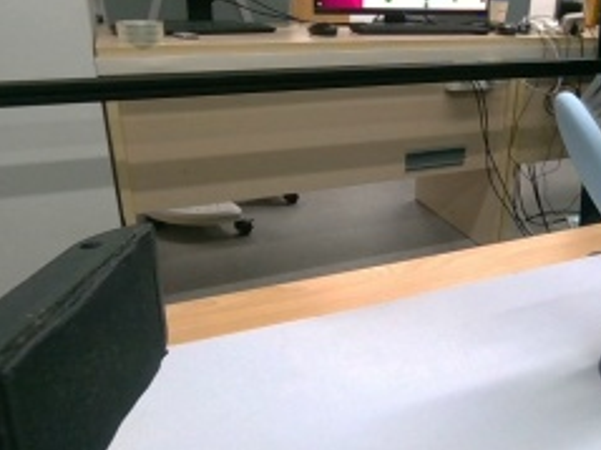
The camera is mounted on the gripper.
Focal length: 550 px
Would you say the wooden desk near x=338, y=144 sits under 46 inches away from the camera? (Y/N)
N

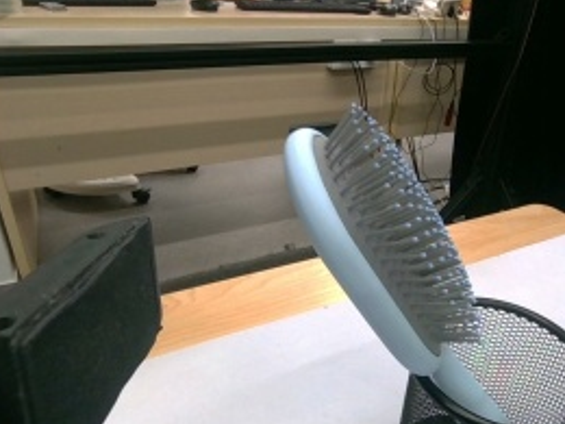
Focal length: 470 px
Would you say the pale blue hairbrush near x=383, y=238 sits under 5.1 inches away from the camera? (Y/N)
N

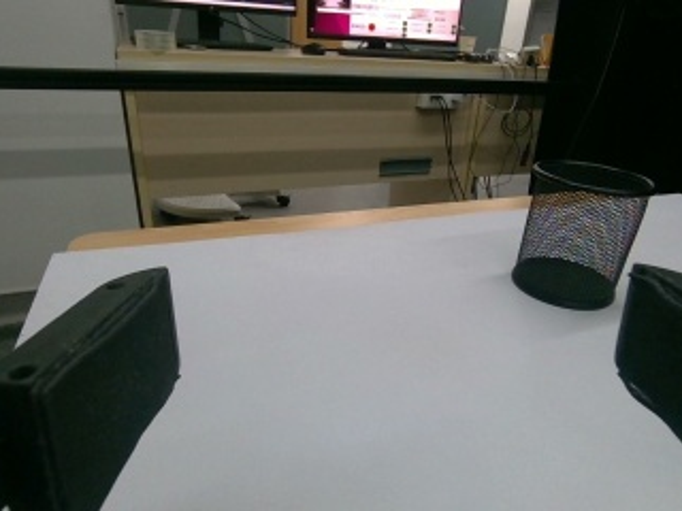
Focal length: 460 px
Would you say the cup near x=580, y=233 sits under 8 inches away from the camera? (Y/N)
N

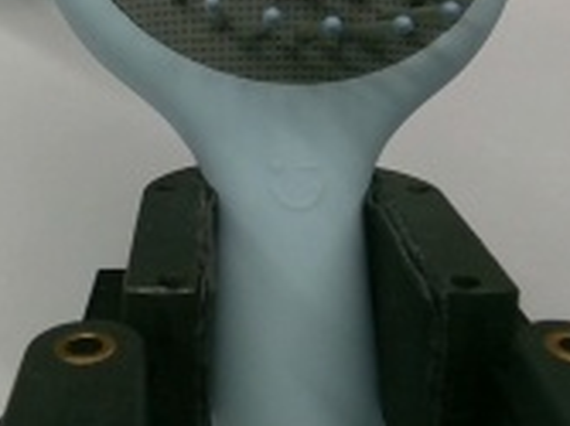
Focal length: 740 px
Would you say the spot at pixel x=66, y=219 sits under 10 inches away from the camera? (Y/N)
Y

